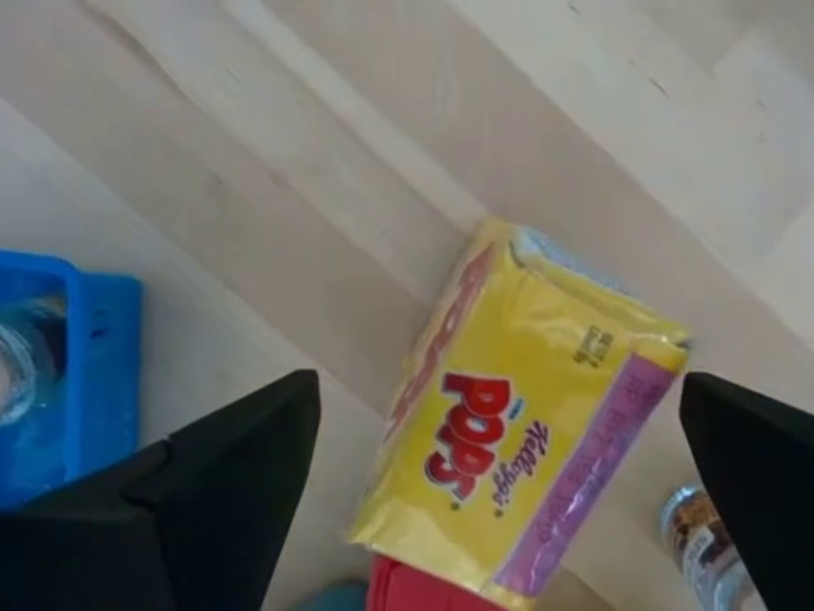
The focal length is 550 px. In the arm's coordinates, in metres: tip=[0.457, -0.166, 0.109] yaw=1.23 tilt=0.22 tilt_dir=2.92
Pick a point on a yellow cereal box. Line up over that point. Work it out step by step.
Yellow cereal box: at (546, 364)
Going straight down, the gripper lands at: (509, 398)
Offset right in the image ≈ 0.006 m
Offset up in the image ≈ 0.009 m
Image right, in the arm's axes = (cos(yaw), sin(yaw)) = (cos(1.23), sin(1.23)) = (0.334, 0.942)
Image up, in the arm's axes = (-sin(yaw), cos(yaw)) = (-0.942, 0.334)
Move = offset right × image right + offset up × image up = 0.006 × (0.334, 0.942) + 0.009 × (-0.942, 0.334) = (-0.006, 0.009) m
Target = tip + move = (0.457, -0.166) + (-0.006, 0.009) = (0.451, -0.157) m
Distance to move = √((-0.006)² + 0.009²) = 0.011 m
Lined up before moving (within 0.02 m)? 0.011 < 0.02, so yes
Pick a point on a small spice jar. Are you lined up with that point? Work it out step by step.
Small spice jar: at (697, 540)
Going straight down, the gripper lands at: (509, 398)
Offset right in the image ≈ 0.080 m
Offset up in the image ≈ -0.086 m
Image right, in the arm's axes = (cos(yaw), sin(yaw)) = (cos(1.23), sin(1.23)) = (0.334, 0.942)
Image up, in the arm's axes = (-sin(yaw), cos(yaw)) = (-0.942, 0.334)
Move = offset right × image right + offset up × image up = 0.080 × (0.334, 0.942) + (-0.086) × (-0.942, 0.334) = (0.108, 0.047) m
Target = tip + move = (0.457, -0.166) + (0.108, 0.047) = (0.565, -0.119) m
Distance to move = √(0.108² + 0.047²) = 0.118 m
Lined up (within 0.02 m)? 0.118 ≥ 0.02, so no
